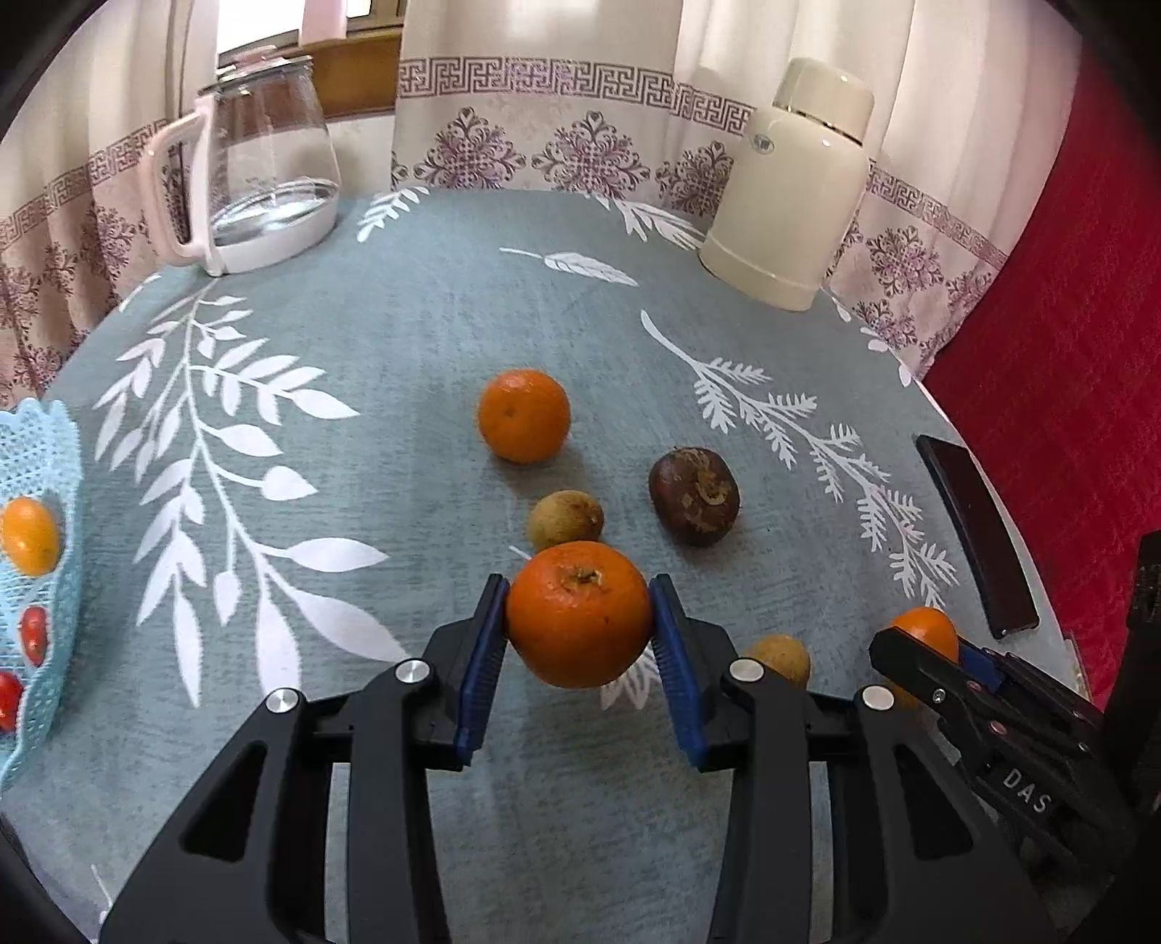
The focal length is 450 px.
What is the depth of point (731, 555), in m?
0.181
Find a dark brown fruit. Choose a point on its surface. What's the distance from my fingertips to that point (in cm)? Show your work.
Where the fingertips would meet: at (575, 591), depth ≈ 13.1 cm
Dark brown fruit: at (695, 496), depth ≈ 17.1 cm
Ahead = object depth - fingertip depth = 17.1 - 13.1 = 4.0 cm
Right of the fingertips ≈ 4.7 cm
Down from the fingertips ≈ -2.7 cm
Distance = √(ahead² + right² + down²) = √(4.0² + 4.7² + (-2.7)²) = 6.7 cm
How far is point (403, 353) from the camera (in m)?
0.226
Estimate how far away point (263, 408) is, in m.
0.187
